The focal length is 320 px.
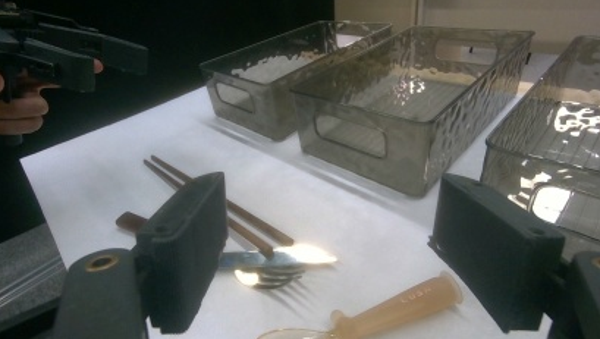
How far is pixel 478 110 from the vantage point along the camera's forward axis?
31.1 cm

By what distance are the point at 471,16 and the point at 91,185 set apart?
108.2 centimetres

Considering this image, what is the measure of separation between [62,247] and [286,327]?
0.235 metres

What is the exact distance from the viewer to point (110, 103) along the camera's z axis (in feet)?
3.426

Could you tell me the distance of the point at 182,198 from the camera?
8.4cm

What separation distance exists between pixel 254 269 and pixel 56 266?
1.319 m

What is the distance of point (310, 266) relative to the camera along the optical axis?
0.240 meters

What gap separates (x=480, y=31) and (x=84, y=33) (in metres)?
0.439

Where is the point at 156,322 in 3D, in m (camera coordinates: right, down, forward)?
(-0.033, 0.035, 0.072)

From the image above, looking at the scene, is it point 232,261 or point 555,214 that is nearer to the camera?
point 555,214

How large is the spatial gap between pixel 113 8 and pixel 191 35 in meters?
0.228

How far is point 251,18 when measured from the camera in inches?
43.17

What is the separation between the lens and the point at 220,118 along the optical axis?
476 mm

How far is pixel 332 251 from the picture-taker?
24.8 cm

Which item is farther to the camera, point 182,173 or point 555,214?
point 182,173

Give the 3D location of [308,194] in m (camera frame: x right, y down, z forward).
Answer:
(0.009, 0.024, 0.308)

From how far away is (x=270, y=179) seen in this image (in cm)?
33.6

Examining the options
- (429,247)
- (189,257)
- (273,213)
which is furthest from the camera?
(273,213)

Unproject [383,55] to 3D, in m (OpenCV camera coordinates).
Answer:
(0.114, -0.156, 0.434)

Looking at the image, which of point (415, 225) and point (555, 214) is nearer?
point (555, 214)

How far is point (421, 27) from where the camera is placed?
1.475 feet

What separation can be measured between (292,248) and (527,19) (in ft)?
3.304

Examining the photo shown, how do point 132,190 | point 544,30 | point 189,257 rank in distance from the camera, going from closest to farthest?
point 189,257
point 132,190
point 544,30
